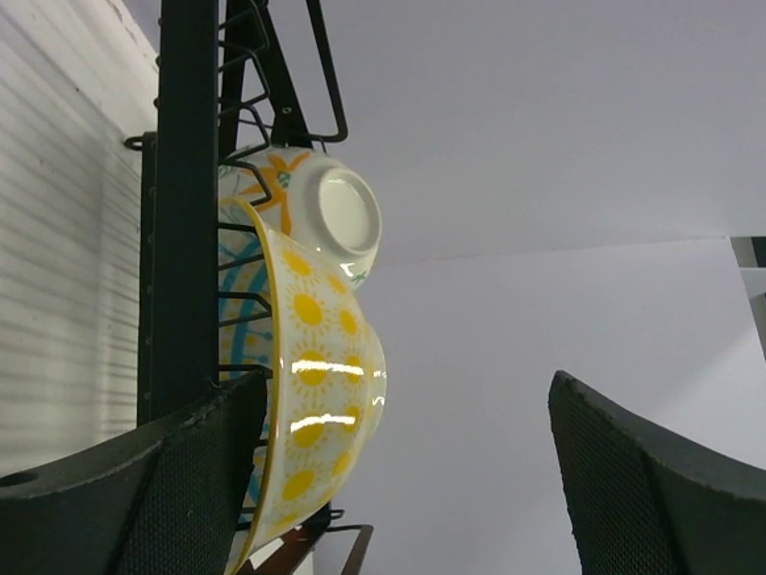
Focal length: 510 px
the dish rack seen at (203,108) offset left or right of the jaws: 6 centimetres left
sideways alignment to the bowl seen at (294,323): 3 centimetres left
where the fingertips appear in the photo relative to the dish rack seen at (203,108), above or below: below
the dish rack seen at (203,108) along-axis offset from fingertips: 8 centimetres
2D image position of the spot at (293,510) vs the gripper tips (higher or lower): lower
